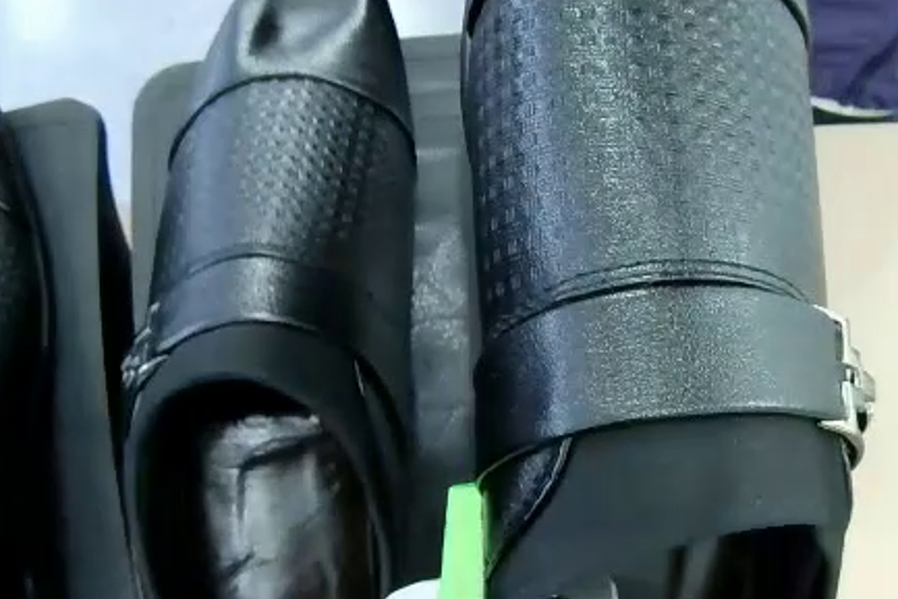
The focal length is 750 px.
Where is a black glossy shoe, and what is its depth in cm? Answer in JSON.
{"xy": [662, 372], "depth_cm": 10.4}
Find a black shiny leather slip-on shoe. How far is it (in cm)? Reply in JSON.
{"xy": [270, 365], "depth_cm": 16.7}
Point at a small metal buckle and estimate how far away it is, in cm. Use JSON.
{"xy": [855, 386], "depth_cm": 11.4}
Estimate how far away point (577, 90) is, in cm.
12.1
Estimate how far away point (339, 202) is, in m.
0.207
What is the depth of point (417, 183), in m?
0.268
